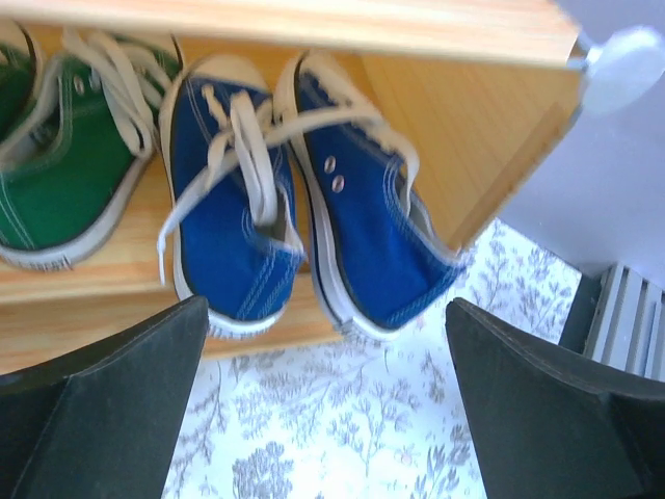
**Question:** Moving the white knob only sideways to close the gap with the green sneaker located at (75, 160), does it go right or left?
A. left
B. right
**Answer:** A. left

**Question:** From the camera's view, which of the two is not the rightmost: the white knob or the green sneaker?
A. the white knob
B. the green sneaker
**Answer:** B. the green sneaker

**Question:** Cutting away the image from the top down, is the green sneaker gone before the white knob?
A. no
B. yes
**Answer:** A. no

